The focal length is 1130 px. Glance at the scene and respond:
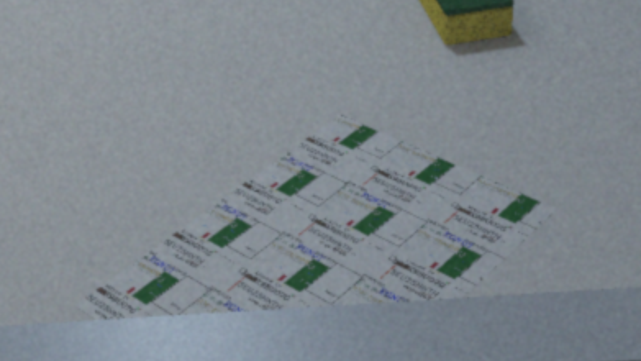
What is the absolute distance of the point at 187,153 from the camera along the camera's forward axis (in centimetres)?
93.8

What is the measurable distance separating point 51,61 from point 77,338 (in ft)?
2.86

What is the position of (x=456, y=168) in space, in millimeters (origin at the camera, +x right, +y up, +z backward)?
(107, 10, -906)

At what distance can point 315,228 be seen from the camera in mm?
854

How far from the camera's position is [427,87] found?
39.34 inches

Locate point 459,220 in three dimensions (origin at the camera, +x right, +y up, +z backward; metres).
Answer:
(0.104, -0.030, -0.855)

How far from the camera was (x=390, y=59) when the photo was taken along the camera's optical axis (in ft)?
3.41

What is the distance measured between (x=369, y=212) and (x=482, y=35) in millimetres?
267

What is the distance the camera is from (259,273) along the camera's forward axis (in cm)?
81.7

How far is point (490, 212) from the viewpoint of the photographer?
0.86 meters

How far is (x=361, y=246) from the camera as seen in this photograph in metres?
0.84

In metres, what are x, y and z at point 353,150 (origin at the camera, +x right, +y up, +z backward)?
(0.026, 0.025, -0.931)

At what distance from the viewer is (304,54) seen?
1052mm

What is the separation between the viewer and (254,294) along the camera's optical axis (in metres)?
0.80
